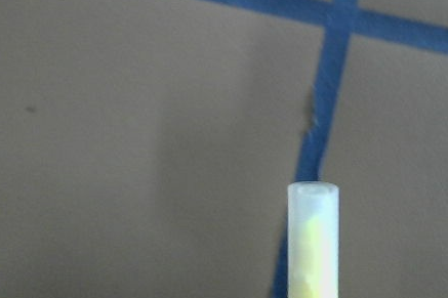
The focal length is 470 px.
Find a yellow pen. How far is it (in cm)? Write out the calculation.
Position in the image: (312, 199)
Edges: (288, 255), (337, 255)
Apparent size = 337 - 288 = 49 px
True size ≈ 1.4 cm
Depth = focal length × true size / apparent size = 470 × 1.4 / 49 = 13.4 cm
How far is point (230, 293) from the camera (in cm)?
18.3
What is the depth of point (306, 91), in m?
0.184
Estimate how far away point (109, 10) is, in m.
0.184
